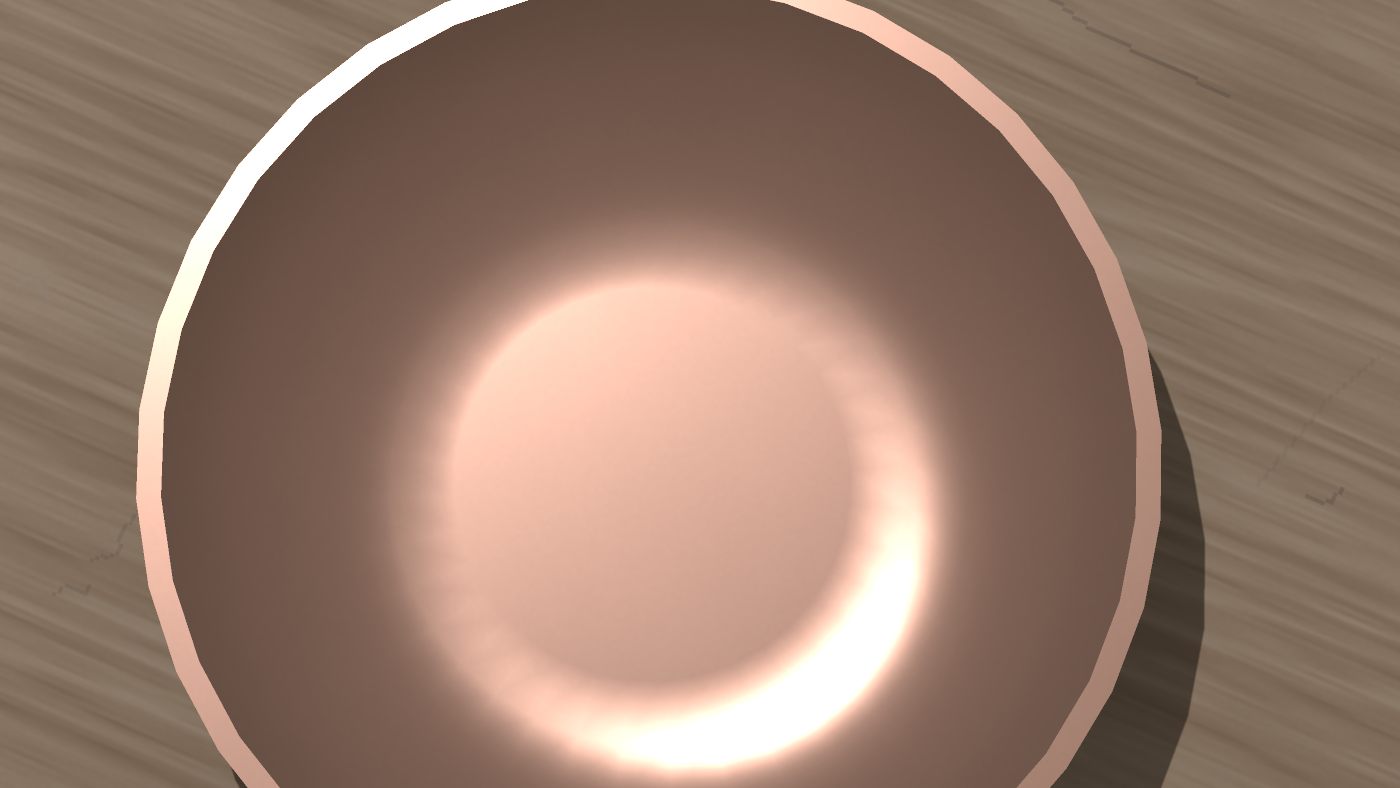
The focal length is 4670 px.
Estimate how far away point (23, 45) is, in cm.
59.5
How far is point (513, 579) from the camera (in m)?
0.583
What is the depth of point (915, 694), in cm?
57.7
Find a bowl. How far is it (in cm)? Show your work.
Location: (649, 417)
Opposite edges: (143, 393), (1154, 393)
Size in the image = 1154 - 143 = 1011 px
Physical size ≈ 12.2 cm
Distance = focal length · physical size / size in the image = 4670 · 12.2 / 1011 = 56.4 cm
